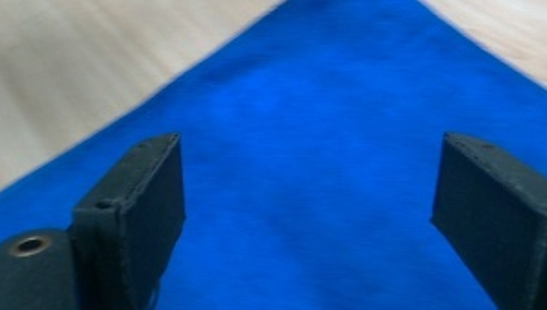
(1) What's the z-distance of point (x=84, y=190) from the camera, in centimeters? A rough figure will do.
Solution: 20 centimeters
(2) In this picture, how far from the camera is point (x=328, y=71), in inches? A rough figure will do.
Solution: 9 inches
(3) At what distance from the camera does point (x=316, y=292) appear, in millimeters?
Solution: 163 millimeters
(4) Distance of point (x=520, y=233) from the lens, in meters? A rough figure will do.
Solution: 0.07 meters
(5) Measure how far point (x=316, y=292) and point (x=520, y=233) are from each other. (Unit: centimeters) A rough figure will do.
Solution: 10 centimeters
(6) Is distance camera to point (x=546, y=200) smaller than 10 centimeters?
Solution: yes
